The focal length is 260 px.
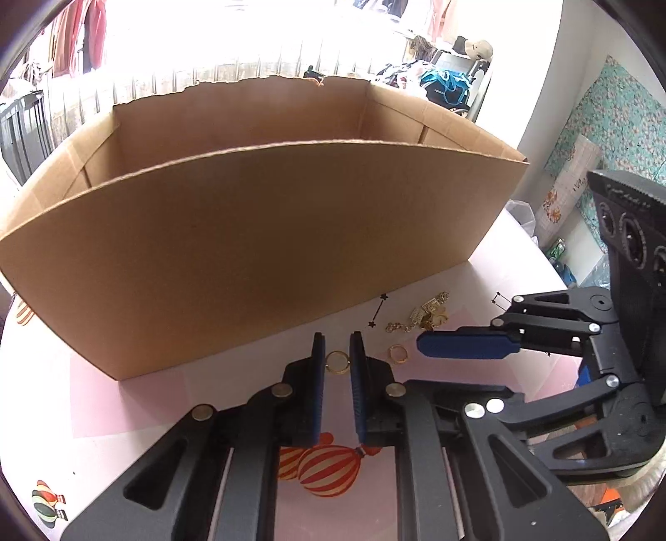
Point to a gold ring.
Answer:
(336, 363)

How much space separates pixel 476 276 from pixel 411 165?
0.175 m

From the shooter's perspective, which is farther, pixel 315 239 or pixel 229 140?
pixel 229 140

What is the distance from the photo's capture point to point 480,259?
23.5cm

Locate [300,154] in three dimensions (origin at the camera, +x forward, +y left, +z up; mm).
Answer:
(66, 9, 36)

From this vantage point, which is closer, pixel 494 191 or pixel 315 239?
pixel 315 239

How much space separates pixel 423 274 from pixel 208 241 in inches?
6.39

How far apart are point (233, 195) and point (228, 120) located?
0.698ft

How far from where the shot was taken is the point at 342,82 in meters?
0.228

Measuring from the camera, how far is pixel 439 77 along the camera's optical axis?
1.009 meters

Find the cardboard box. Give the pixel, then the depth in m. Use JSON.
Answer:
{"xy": [250, 250], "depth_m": 0.088}

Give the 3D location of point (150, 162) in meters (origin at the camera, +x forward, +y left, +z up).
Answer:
(0.194, 0.187, 0.125)

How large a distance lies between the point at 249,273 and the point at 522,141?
1378mm

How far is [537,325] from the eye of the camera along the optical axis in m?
0.100

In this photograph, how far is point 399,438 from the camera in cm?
6.5

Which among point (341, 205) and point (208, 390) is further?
point (208, 390)

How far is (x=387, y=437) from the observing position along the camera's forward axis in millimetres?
66

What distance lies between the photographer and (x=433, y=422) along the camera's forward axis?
6.2cm

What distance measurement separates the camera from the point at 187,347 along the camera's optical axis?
119 mm
